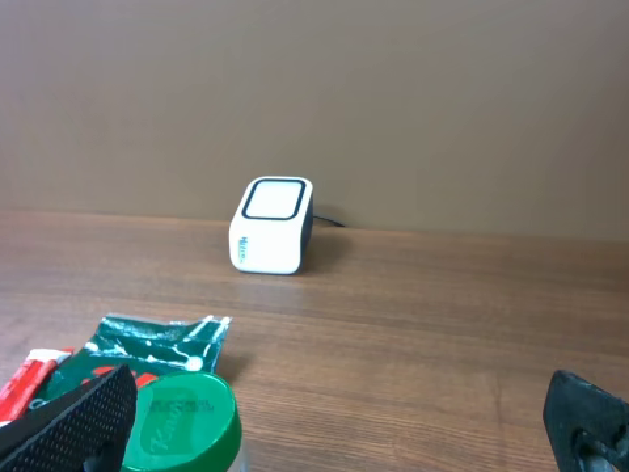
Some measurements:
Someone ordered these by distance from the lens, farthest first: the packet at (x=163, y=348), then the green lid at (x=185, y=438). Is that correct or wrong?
correct
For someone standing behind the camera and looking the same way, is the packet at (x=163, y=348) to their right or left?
left
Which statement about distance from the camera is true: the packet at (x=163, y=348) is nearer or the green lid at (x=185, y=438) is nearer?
the green lid is nearer
